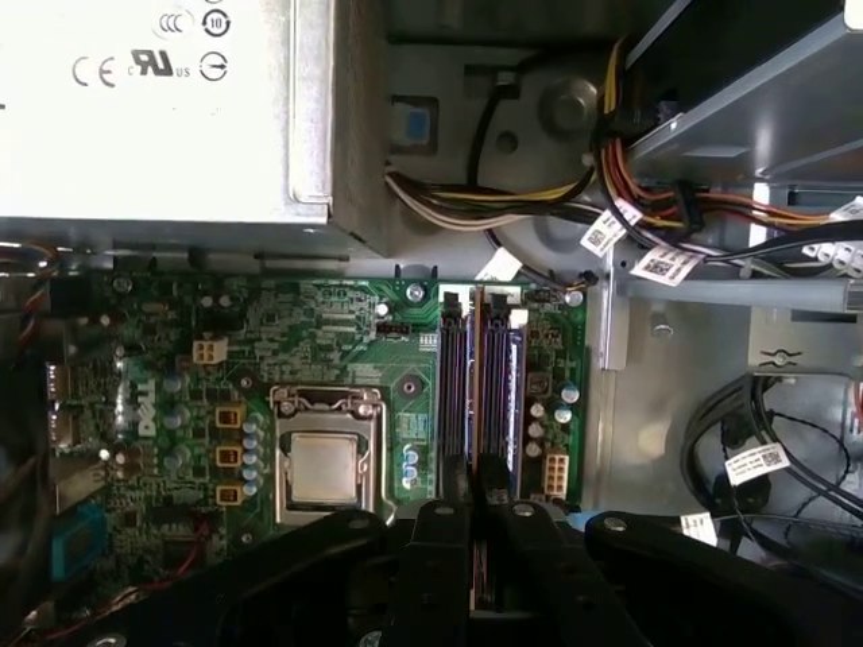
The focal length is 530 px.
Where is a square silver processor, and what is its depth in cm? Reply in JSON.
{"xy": [321, 472], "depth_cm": 24.4}
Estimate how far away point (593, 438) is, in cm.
26.3
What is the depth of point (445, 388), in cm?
24.1
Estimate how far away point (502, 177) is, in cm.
24.7
